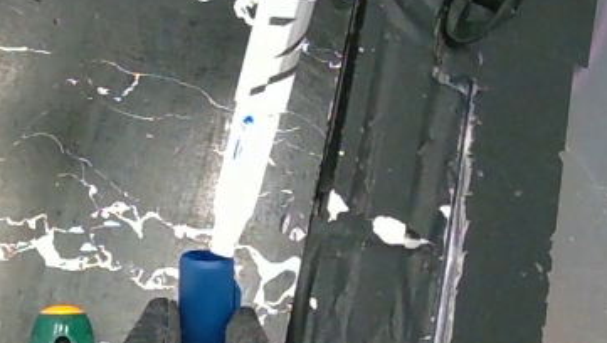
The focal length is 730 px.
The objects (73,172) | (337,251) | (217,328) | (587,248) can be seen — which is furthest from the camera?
(587,248)

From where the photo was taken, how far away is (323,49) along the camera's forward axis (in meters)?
0.355

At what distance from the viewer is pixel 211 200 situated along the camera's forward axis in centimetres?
31.6

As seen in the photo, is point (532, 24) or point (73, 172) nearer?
point (73, 172)

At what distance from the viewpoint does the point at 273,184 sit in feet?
1.079

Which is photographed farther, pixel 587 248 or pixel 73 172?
pixel 587 248

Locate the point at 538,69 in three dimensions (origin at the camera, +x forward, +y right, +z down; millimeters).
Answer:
(396, 119, -51)

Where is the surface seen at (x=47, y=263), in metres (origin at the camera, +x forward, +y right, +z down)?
(0.285, -0.105, 0.037)

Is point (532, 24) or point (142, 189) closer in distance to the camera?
point (142, 189)

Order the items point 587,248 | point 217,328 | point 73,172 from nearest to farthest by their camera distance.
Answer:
point 217,328 → point 73,172 → point 587,248

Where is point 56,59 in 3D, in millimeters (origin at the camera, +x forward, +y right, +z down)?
(307, -107, -48)

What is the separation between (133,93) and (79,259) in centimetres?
7.7

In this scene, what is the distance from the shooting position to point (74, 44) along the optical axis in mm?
312

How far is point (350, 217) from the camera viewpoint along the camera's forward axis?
341mm

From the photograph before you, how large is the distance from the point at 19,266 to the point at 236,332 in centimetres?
19.3

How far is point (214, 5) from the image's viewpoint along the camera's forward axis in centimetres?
34.0

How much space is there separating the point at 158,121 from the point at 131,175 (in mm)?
28

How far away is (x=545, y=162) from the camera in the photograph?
1.258 ft

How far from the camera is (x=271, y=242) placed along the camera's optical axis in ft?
1.054

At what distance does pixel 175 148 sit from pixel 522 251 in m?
0.175

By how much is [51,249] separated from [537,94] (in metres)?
0.254

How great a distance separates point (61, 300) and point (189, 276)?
17.0 centimetres

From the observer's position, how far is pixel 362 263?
337mm
